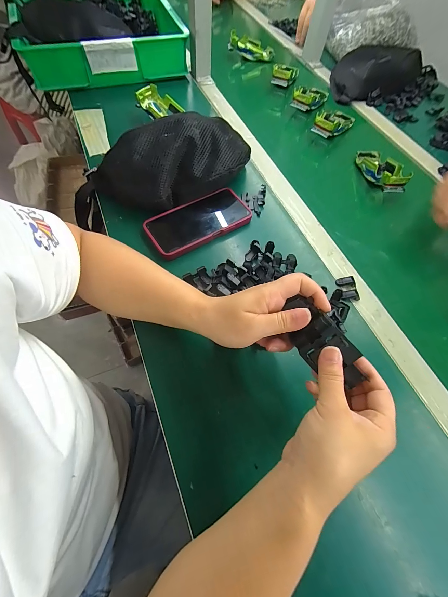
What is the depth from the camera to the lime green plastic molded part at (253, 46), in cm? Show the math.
Edge pixels: (229, 40), (272, 59)
Real size parallel to the image plane ≈ 13.3 cm
Size in pixels = √((272 − 229)² + (59 − 40)²) = 47 px
Focal length ≈ 260 px
Distance from the camera = focal length × real size ÷ size in pixels = 260 × 13.3 ÷ 47 = 73.6 cm
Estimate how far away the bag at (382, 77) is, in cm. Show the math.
Edge pixels: (329, 80), (422, 61)
Real size parallel to the image plane ≈ 23.9 cm
Size in pixels = √((422 − 329)² + (80 − 61)²) = 95 px
Distance from the camera = focal length × real size ÷ size in pixels = 260 × 23.9 ÷ 95 = 65.4 cm
